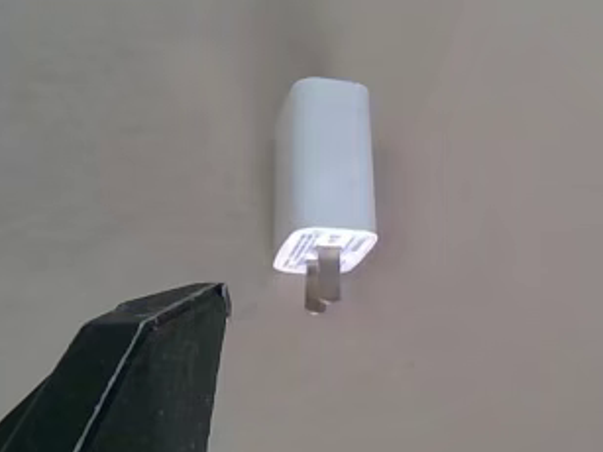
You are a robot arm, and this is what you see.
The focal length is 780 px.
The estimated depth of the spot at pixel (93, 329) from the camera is 0.08 meters.
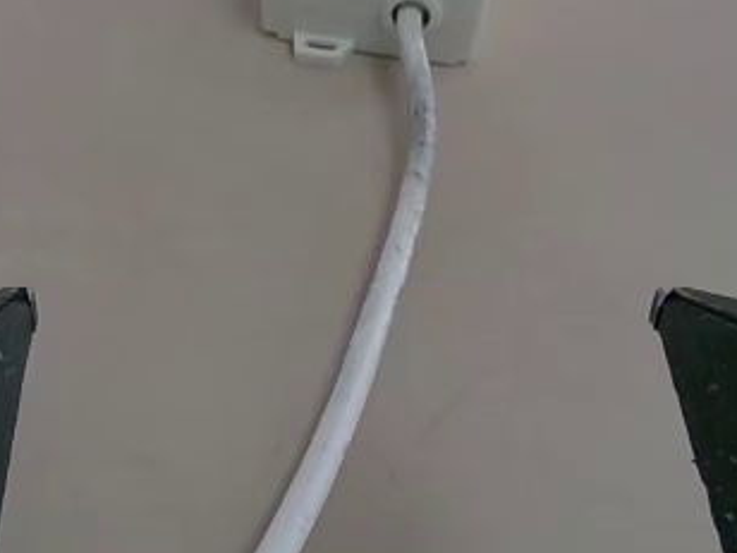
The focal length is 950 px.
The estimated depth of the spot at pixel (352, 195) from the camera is 0.21 meters.
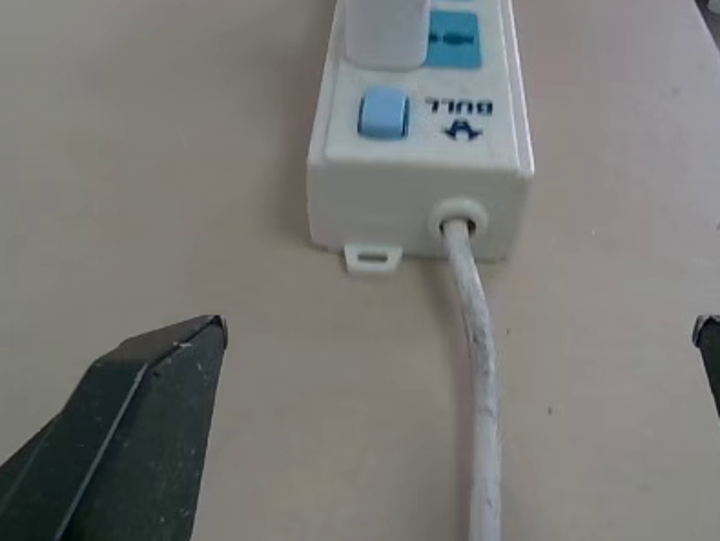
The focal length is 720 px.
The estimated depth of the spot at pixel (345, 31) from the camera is 0.20 meters.
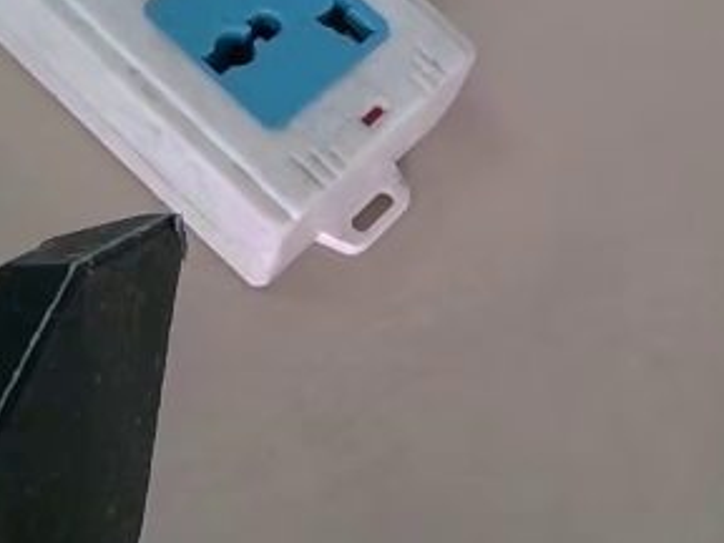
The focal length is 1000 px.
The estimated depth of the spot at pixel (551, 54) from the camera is 0.24 meters.
